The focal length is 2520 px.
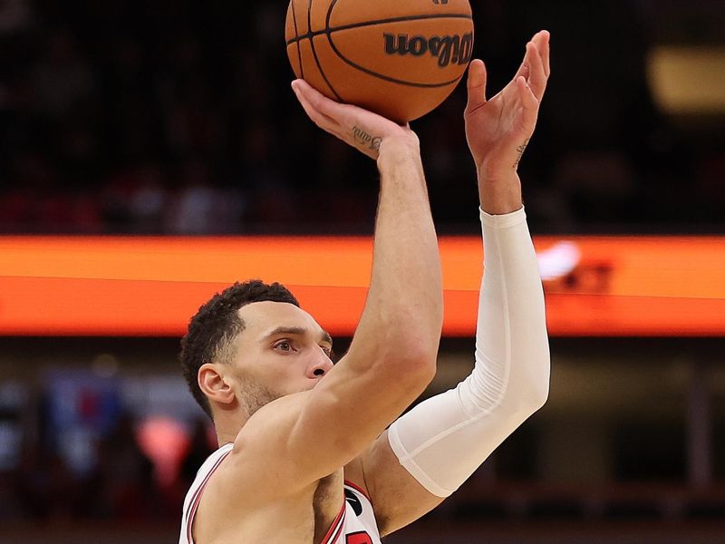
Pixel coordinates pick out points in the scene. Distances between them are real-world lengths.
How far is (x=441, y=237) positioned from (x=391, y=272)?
1071 centimetres

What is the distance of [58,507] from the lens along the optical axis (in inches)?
626

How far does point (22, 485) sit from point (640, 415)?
4.68m

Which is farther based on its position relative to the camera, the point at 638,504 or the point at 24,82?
the point at 24,82

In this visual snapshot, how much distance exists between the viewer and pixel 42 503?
16.0m

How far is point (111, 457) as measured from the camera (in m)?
16.3

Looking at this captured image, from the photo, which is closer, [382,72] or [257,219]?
[382,72]

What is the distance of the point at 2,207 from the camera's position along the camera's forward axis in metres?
16.6

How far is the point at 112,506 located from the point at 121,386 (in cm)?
318

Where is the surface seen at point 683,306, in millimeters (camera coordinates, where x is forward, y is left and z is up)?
(15156, -1935, -205)

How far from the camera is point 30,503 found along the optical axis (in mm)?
16047

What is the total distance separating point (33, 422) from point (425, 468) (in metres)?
12.6

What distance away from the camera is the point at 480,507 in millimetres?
15148

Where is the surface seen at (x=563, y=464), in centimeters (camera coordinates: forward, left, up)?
(1816, -145, -139)

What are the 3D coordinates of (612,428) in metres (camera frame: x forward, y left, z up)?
(18.34, -1.82, -1.14)

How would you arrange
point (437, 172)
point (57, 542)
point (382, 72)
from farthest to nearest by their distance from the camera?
point (437, 172) → point (57, 542) → point (382, 72)

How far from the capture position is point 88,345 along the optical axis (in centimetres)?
1552

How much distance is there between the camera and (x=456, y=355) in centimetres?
1783

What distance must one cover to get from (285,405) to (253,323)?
29.5 inches

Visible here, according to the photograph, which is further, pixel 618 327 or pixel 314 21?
pixel 618 327

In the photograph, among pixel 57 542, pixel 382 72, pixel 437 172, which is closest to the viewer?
pixel 382 72

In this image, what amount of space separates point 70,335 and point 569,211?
3.75m

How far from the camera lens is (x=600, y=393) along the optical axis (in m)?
18.3
